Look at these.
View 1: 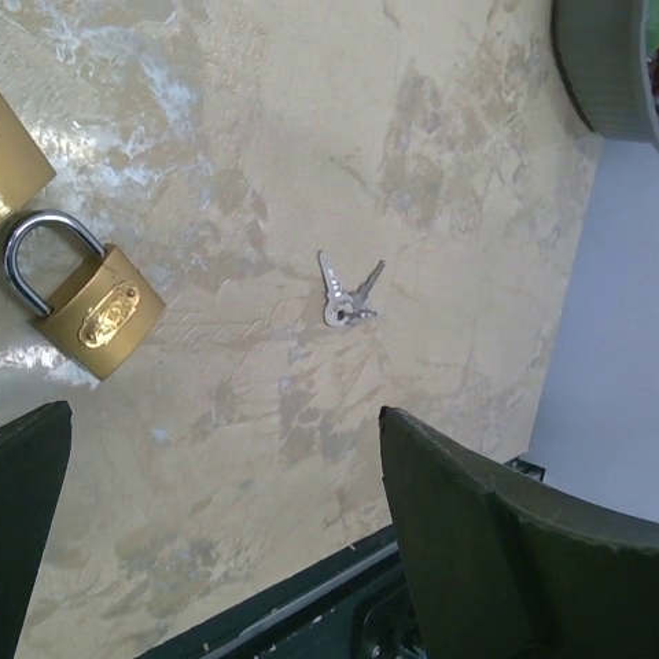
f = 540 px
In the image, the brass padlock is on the left.
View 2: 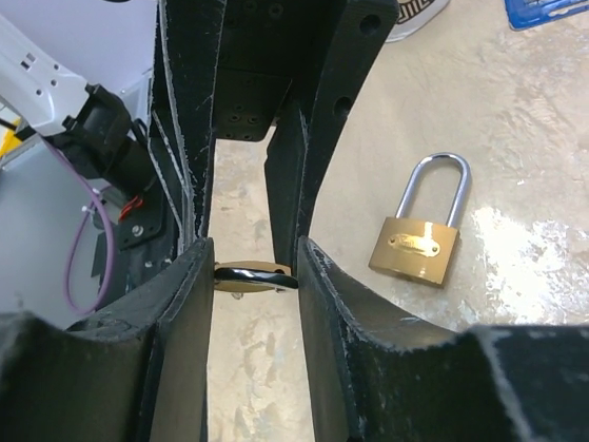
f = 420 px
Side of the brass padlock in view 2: right.
